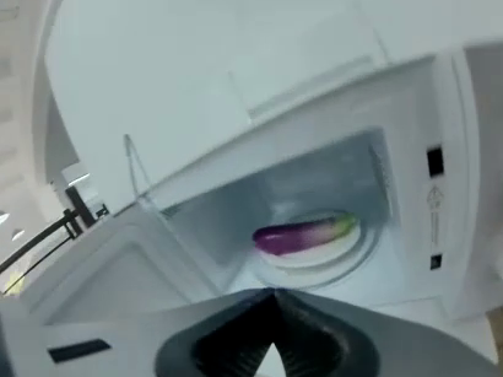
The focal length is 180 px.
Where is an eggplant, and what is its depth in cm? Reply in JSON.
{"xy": [290, 237], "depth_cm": 28.0}
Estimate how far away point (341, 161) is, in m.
0.38
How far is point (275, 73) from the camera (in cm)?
38.3
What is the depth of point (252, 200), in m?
0.42
